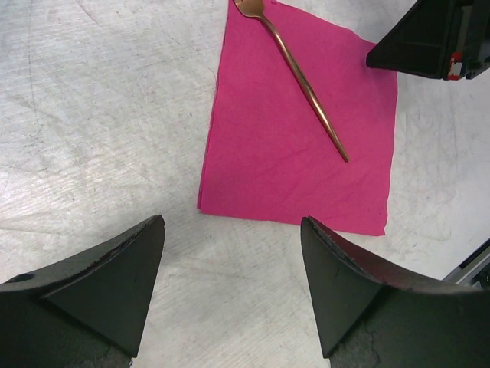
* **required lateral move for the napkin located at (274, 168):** right
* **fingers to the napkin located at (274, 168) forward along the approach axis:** 0.10 meters
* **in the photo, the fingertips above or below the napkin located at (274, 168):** below
